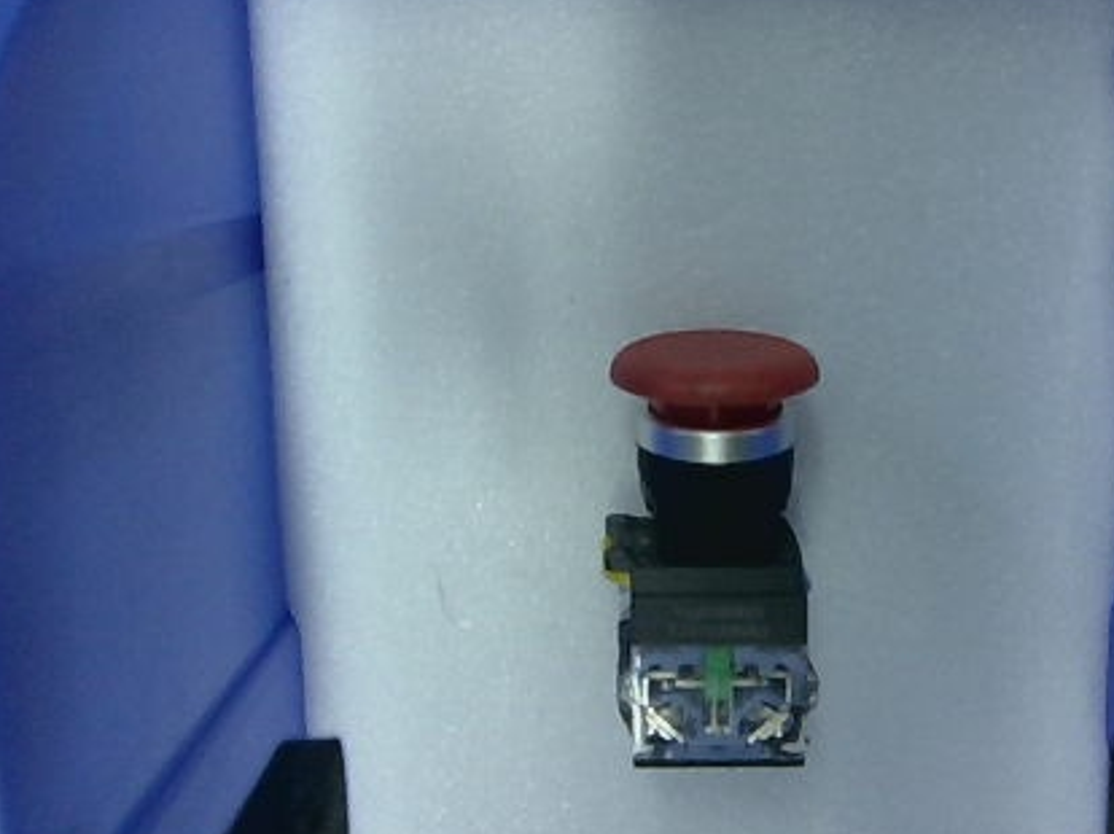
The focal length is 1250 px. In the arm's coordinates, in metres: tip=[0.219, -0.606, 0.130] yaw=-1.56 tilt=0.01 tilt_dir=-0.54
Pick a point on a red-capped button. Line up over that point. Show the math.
Red-capped button: pixel (722, 377)
Where the gripper would land: (712, 595)
Error right in the picture ≈ 0.001 m
Error up in the picture ≈ 0.040 m
Picture right, in the arm's axes = (cos(yaw), sin(yaw)) = (cos(-1.56), sin(-1.56)) = (0.011, -1.000)
Picture up, in the arm's axes = (-sin(yaw), cos(yaw)) = (1.000, 0.011)
Move = error right · picture right + error up · picture up = 0.001 · (0.011, -1.000) + 0.040 · (1.000, 0.011) = (0.040, -0.001) m
Target = tip + move = (0.219, -0.606) + (0.040, -0.001) = (0.259, -0.607) m
Length of the move = √(0.040² + (-0.001)²) = 0.040 m
Lined up to begin with (within 0.02 m)? 0.040 ≥ 0.02, so no
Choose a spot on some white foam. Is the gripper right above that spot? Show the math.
White foam: pixel (542, 154)
Where the gripper would land: (712, 595)
Error right in the picture ≈ -0.031 m
Error up in the picture ≈ 0.080 m
Picture right, in the arm's axes = (cos(yaw), sin(yaw)) = (cos(-1.56), sin(-1.56)) = (0.011, -1.000)
Picture up, in the arm's axes = (-sin(yaw), cos(yaw)) = (1.000, 0.011)
Move = error right · picture right + error up · picture up = -0.031 · (0.011, -1.000) + 0.080 · (1.000, 0.011) = (0.080, 0.032) m
Target = tip + move = (0.219, -0.606) + (0.080, 0.032) = (0.299, -0.574) m
Length of the move = √(0.080² + 0.032²) = 0.086 m
Lined up (within 0.02 m)? 0.086 ≥ 0.02, so no
